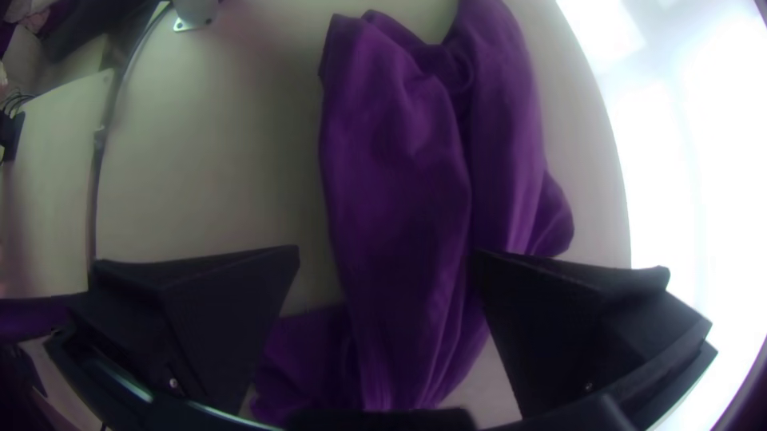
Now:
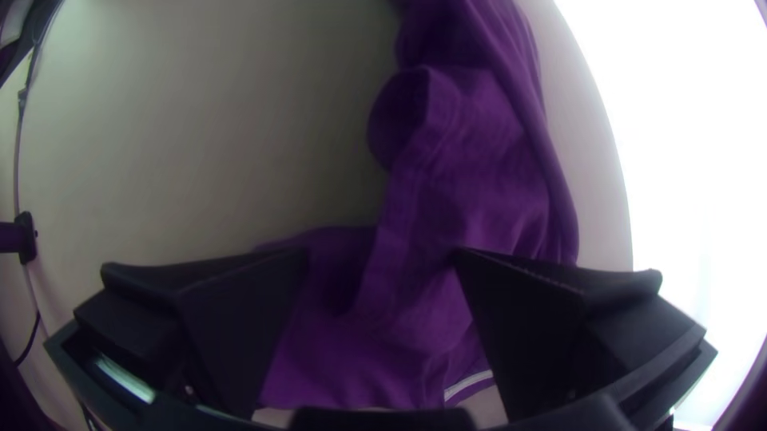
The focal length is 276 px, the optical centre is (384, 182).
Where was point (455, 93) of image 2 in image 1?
hidden
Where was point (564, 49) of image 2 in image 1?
[615, 204]
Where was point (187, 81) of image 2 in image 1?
hidden
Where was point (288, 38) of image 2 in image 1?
hidden
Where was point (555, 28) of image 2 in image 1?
[613, 183]
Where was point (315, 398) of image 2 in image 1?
out of view
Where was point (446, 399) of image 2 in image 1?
out of view
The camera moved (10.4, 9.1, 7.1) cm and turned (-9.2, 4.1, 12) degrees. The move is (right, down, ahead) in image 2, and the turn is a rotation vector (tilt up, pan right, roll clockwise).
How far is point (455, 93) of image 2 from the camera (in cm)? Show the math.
Match in image 1: hidden, so can't triangulate
Depth by eye ~ 12.7 cm
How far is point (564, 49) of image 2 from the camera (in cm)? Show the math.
Match in image 1: (615, 204)
Lens distortion: too large to triangulate
Depth by eye ~ 29.2 cm
